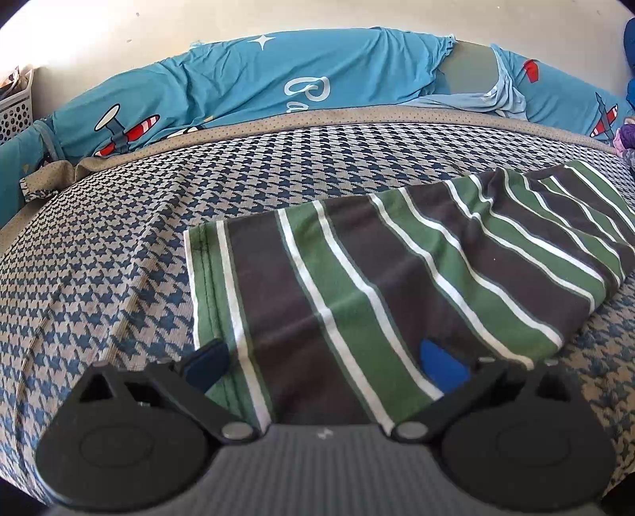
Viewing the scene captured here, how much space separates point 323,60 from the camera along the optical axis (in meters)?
0.403

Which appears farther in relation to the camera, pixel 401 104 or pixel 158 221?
pixel 401 104

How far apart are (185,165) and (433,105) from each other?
0.412 meters

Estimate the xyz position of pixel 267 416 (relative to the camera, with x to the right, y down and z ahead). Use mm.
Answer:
(-25, 63, 119)

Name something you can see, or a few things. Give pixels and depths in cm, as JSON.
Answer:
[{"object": "bed", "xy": [119, 238], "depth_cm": 25.5}, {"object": "striped shirt", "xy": [357, 278], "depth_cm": 18.4}]

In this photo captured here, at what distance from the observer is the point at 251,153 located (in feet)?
1.196

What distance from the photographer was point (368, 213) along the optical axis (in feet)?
0.742

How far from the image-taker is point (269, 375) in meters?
0.137

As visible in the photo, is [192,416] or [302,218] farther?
[302,218]

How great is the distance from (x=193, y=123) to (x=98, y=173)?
21.0cm

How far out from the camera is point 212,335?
15.5cm

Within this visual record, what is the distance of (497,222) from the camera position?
0.703 feet

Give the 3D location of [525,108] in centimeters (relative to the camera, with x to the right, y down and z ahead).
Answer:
(40.2, -33.0, 42.1)

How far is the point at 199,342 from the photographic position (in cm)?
15.2

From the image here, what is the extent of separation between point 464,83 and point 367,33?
0.200m

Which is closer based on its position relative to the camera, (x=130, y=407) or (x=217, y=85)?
(x=130, y=407)

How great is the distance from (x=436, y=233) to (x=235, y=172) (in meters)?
0.245

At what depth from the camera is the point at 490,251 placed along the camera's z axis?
0.192m
